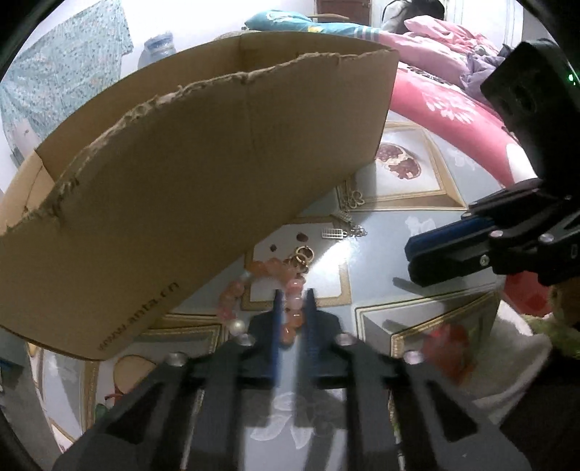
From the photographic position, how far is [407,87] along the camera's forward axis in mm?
259

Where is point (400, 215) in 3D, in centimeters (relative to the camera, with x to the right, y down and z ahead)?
(9.0, -2.4, 16.8)

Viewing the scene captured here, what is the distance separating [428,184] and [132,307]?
0.26 m

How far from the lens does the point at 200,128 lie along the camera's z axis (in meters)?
0.07

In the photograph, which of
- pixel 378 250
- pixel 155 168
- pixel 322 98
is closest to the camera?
pixel 155 168

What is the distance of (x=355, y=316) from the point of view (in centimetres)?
13.0

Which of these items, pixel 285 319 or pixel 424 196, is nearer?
pixel 285 319

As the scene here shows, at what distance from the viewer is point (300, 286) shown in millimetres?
140

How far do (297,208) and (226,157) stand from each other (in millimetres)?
84

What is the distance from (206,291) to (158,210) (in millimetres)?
78

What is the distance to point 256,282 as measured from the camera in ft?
0.47

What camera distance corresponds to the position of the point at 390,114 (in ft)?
0.81

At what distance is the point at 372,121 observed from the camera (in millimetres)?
144

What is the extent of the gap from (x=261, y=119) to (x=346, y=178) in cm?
12.1

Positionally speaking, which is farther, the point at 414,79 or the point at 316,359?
the point at 414,79

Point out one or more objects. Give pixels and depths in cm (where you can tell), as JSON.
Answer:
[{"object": "orange bead bracelet", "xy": [268, 290]}, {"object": "small silver charm", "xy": [334, 233], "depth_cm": 16.2}, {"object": "patterned mat", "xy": [381, 275], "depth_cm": 14.3}, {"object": "cardboard box", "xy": [203, 174], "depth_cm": 8.4}]

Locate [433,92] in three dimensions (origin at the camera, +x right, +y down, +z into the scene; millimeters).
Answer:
(245, -260, 258)

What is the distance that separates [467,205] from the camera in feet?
0.56
